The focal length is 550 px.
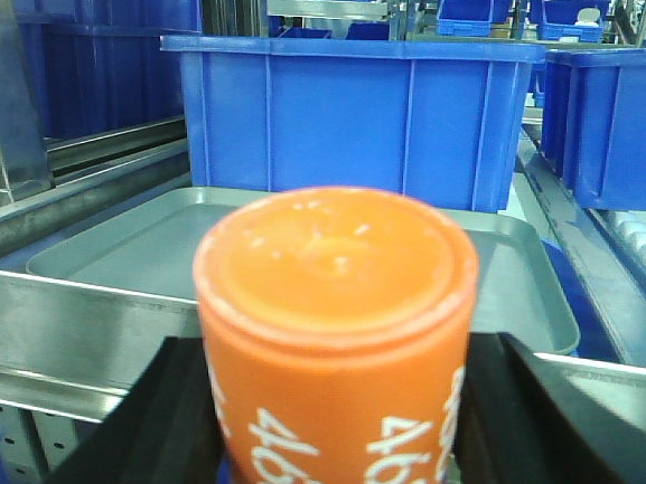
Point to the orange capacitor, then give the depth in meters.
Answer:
[336, 306], 0.081 meters

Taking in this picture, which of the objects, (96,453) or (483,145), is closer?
(96,453)

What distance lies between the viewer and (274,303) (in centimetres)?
8.2

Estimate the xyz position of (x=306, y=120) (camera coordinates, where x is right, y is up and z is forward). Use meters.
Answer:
(-0.016, 0.120, 0.541)

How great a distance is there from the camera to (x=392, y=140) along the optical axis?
53.0 cm

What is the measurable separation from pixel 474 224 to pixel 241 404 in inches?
18.31

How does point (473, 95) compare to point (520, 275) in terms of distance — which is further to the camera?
point (473, 95)

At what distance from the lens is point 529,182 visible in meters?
0.635

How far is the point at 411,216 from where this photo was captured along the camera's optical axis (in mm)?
101

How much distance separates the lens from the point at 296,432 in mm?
86

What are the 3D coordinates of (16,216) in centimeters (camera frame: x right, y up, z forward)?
(-25.8, 2.2, 47.4)

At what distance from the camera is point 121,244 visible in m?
0.468

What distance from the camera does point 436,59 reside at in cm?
49.1

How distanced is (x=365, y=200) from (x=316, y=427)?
0.139ft

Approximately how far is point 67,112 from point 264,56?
53.0cm

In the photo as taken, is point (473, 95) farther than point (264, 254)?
Yes

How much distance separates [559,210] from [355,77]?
23.4cm

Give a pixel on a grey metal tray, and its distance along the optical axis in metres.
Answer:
(140, 249), 0.463 metres

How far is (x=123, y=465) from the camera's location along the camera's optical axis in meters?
0.078
